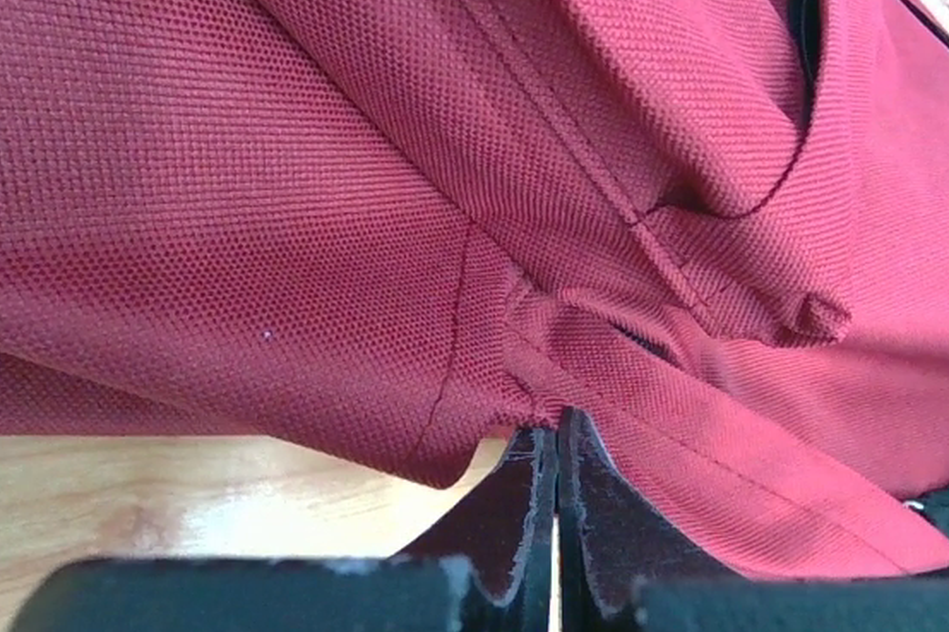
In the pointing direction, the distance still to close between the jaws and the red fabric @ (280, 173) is 1.8 cm.
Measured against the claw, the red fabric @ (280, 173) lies left.
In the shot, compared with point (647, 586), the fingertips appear higher.
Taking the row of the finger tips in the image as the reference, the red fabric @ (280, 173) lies above it.
